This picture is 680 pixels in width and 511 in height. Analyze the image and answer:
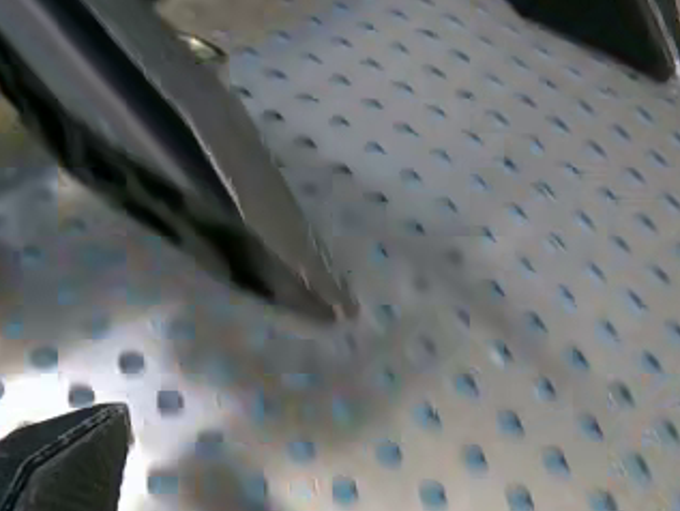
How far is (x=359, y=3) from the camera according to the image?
0.322m

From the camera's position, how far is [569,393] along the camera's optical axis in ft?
0.740

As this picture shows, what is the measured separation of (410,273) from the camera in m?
0.242

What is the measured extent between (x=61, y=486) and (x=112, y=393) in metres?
0.126

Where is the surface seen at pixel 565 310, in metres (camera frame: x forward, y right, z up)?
(0.244, 0.065, -0.016)

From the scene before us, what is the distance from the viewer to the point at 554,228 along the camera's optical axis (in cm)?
26.5

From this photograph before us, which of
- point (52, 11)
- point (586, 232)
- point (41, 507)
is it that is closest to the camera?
point (41, 507)

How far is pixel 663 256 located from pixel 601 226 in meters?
0.021

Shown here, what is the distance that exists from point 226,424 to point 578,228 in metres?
0.130

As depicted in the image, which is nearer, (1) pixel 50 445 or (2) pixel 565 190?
(1) pixel 50 445

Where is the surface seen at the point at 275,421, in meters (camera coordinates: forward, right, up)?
(0.204, -0.016, -0.041)

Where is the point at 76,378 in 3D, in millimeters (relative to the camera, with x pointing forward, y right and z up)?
(202, -64, -30)

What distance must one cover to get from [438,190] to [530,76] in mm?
75

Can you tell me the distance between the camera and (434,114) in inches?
11.39

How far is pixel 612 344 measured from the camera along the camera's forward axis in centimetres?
23.9

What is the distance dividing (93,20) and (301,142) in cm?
16.0

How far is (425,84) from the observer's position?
0.979ft

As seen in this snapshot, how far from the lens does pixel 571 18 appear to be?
146 millimetres

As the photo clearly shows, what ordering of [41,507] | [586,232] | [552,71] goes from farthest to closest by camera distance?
[552,71]
[586,232]
[41,507]

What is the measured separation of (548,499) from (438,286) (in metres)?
0.067

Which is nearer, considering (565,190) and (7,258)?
(7,258)

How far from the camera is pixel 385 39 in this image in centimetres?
31.0
